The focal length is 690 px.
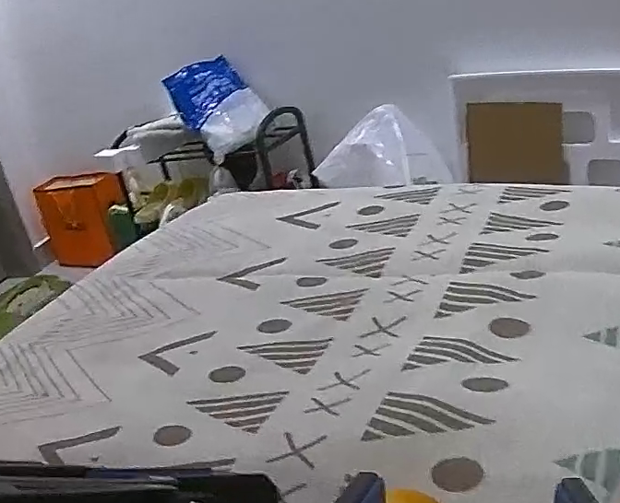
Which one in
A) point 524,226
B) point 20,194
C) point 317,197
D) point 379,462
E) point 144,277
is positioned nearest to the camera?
point 379,462

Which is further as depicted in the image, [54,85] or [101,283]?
[54,85]

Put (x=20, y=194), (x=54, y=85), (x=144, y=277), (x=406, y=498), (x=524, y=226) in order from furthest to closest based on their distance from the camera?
1. (x=20, y=194)
2. (x=54, y=85)
3. (x=144, y=277)
4. (x=524, y=226)
5. (x=406, y=498)

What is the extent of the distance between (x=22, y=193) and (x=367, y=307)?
269.4cm

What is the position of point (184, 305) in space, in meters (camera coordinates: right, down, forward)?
(-0.078, 0.031, 0.417)

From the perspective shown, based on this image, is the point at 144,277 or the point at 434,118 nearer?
the point at 144,277

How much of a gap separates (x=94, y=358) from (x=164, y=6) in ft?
6.23

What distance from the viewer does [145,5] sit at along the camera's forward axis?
6.886ft

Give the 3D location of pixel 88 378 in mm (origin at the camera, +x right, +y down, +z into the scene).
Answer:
(-125, 66, 365)

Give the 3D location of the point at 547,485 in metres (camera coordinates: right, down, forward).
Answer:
(0.078, 0.078, 0.211)

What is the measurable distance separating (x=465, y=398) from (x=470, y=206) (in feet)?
0.67

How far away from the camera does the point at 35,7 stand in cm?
236.0

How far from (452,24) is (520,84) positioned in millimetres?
232

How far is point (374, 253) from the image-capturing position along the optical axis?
1.351 feet

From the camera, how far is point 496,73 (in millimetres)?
1617

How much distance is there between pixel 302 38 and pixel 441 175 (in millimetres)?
573

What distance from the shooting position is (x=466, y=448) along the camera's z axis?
237 mm

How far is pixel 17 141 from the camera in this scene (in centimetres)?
267.4

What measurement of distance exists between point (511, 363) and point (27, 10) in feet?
8.59

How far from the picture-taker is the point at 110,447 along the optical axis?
0.30 m

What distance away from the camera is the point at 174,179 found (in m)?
2.15

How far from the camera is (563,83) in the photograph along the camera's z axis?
4.990 feet

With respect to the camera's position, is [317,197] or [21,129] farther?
[21,129]
